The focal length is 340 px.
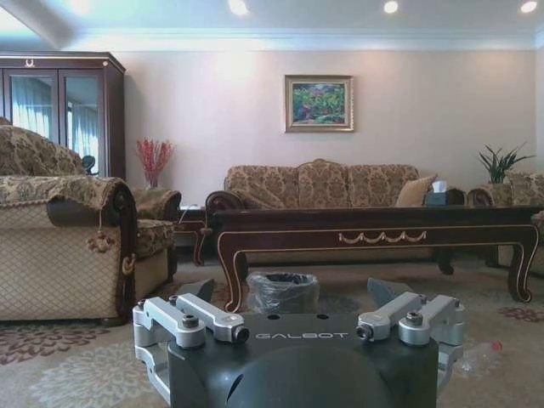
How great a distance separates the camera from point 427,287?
6.735 ft

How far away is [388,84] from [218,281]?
2.968 m

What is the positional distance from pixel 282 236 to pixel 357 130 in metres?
2.545

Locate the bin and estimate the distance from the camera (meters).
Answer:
(282, 291), 1.103 meters

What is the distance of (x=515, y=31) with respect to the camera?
384.6 cm

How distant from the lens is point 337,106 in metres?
3.780

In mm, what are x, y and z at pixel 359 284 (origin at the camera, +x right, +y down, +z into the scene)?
(574, 498, 2208)

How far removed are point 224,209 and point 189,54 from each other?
1997 mm

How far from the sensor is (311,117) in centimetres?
377.5

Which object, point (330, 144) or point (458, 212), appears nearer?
point (458, 212)

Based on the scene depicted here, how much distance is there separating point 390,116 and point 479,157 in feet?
3.759

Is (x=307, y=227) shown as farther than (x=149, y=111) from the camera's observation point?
No

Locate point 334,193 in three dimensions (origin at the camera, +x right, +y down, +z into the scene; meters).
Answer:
(0.635, -0.160, 3.468)

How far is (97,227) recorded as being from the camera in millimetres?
1418

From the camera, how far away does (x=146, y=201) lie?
7.314 ft

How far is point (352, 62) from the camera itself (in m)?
3.791

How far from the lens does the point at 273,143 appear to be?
3765 mm
